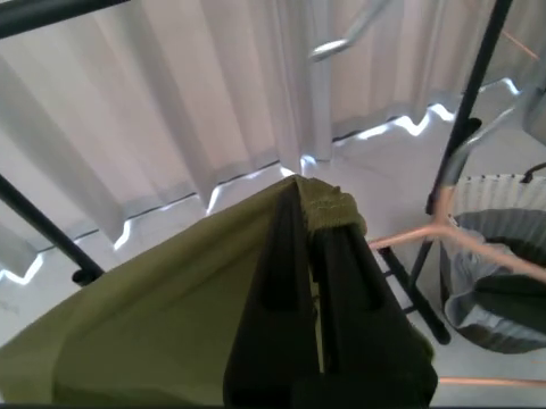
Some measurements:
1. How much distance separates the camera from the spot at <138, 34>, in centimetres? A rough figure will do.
104 centimetres
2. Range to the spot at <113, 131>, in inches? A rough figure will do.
50 inches
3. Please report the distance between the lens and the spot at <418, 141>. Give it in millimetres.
1679 millimetres
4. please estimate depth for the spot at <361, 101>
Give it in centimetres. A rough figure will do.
158 centimetres
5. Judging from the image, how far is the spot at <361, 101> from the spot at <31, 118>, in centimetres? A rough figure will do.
122 centimetres
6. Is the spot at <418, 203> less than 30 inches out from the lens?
nope
